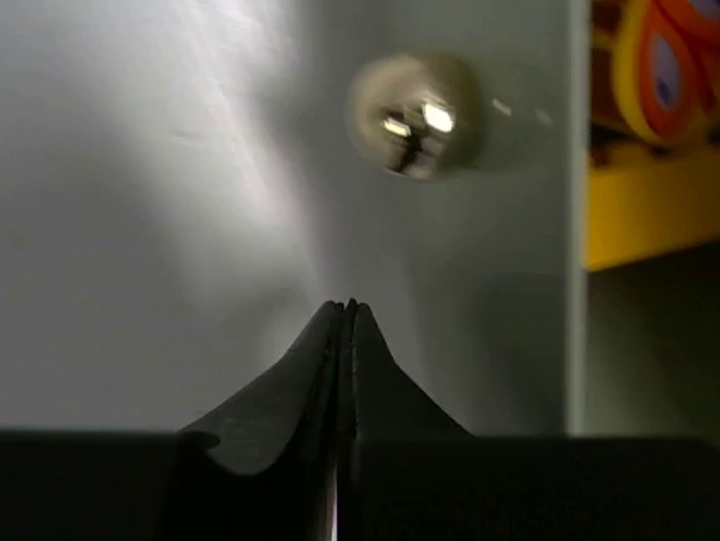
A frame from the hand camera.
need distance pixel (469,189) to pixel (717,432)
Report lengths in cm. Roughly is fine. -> 10cm
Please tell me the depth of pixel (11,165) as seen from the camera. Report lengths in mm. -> 156mm
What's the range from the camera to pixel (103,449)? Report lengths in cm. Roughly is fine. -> 3cm
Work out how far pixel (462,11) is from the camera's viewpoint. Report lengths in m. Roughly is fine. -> 0.17m
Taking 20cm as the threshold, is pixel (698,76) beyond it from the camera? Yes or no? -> no
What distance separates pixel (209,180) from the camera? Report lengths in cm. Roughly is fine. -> 17cm
